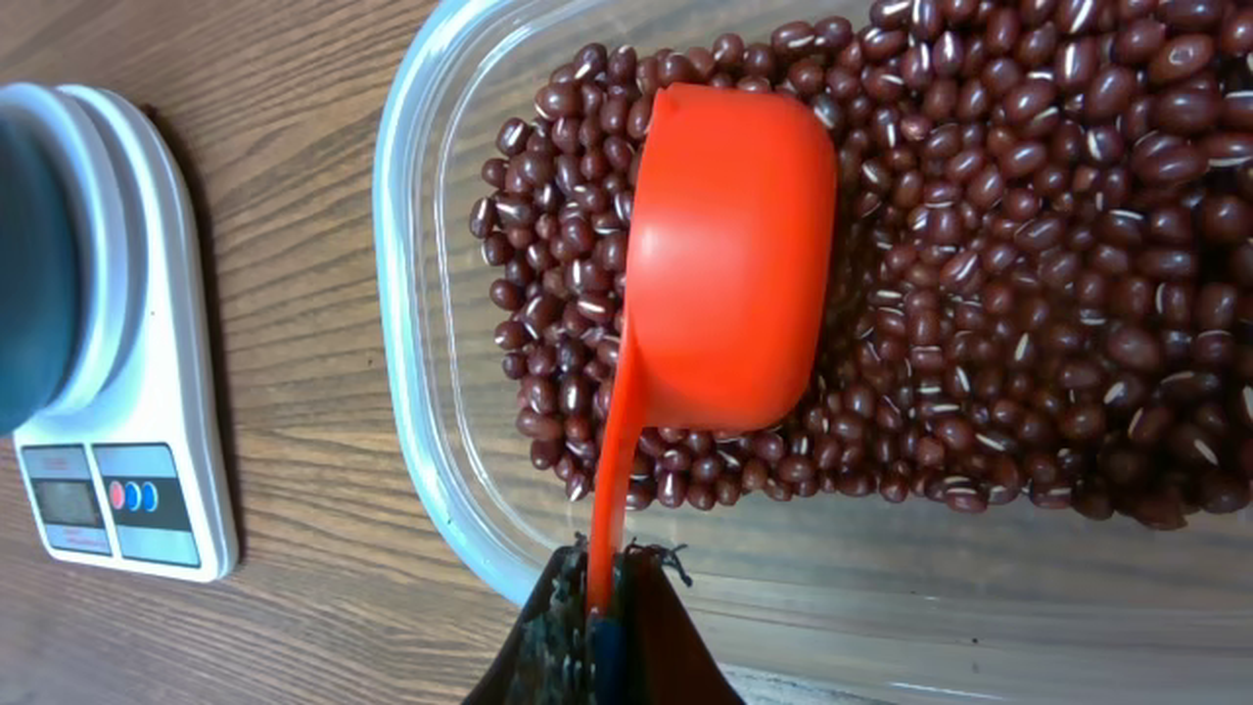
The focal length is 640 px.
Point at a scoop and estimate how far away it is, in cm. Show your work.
Pixel: (733, 218)
Edge pixels: (618, 345), (808, 370)
Size in pixels = sqrt((808 - 618)**2 + (370 - 345)**2) = 192 px
Actual size ~ 3.1 cm
Distance = focal length * actual size / size in pixels = 640 * 3.1 / 192 = 10.3 cm
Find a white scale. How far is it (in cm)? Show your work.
Pixel: (120, 447)
Edge pixels: (71, 87), (136, 570)
Size in pixels = sqrt((136 - 71)**2 + (570 - 87)**2) = 487 px
Actual size ~ 21.2 cm
Distance = focal length * actual size / size in pixels = 640 * 21.2 / 487 = 27.9 cm
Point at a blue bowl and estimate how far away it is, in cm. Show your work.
Pixel: (36, 232)
Edge pixels: (40, 149), (40, 408)
Size in pixels = 408 - 149 = 259 px
Actual size ~ 9.9 cm
Distance = focal length * actual size / size in pixels = 640 * 9.9 / 259 = 24.5 cm
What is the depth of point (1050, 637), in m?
0.14
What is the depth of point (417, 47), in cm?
11.1
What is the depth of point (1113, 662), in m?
0.13
